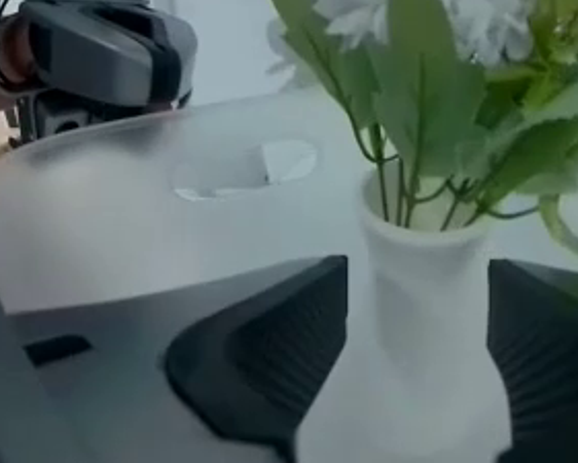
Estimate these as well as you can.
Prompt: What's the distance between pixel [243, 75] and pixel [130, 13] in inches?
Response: Estimated: 18.5 inches.

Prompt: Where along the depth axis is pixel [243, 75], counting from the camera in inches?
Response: Maybe 23.1 inches.

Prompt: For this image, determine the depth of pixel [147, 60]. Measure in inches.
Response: Around 4.4 inches.

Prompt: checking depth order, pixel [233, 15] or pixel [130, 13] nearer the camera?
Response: Closer: pixel [130, 13]

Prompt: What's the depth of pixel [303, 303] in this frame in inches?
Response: The depth is 3.6 inches.

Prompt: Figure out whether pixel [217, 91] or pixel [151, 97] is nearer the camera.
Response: Pixel [151, 97] is closer.

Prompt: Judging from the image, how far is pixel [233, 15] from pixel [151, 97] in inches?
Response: The distance is about 20.7 inches.

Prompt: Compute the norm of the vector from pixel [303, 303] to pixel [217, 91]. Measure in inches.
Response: It comes to 26.0 inches.

